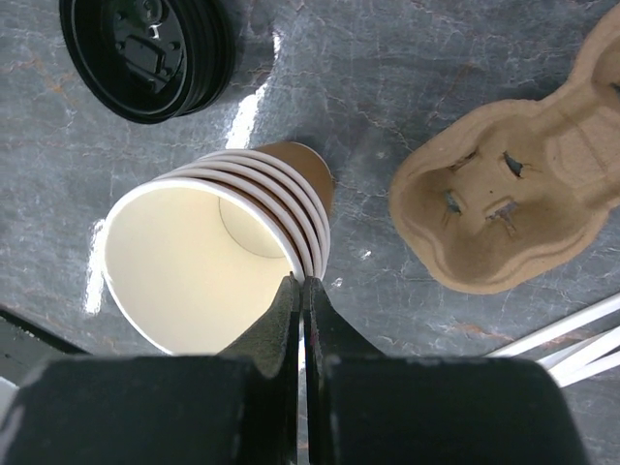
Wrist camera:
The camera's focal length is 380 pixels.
(1) Which is nearer to us in this shot, the surface at x=598, y=305 or the surface at x=511, y=65?
1) the surface at x=511, y=65
2) the surface at x=598, y=305
Solution: 1
(2) Is the surface at x=288, y=35 more than 50 centimetres from where the picture was taken?
1) Yes
2) No
Solution: 2
(3) What's the as-the-crow-flies distance from the surface at x=288, y=35 to the surface at x=255, y=76 (cm)? A rough figure will do.
Solution: 4 centimetres
(4) Can you tell me which is farther away, the surface at x=307, y=57 or the surface at x=134, y=205?
1) the surface at x=307, y=57
2) the surface at x=134, y=205
Solution: 1
(5) Is the camera closer to the surface at x=135, y=249 than to the surface at x=255, y=76?
1) Yes
2) No
Solution: 1
(6) how far between the surface at x=135, y=249 and the surface at x=134, y=205
1) 9 centimetres
2) 3 centimetres
3) 17 centimetres
4) 5 centimetres
Solution: 2
(7) How far is the surface at x=598, y=305 from the surface at x=511, y=65?
1) 18 centimetres
2) 39 centimetres
Solution: 1
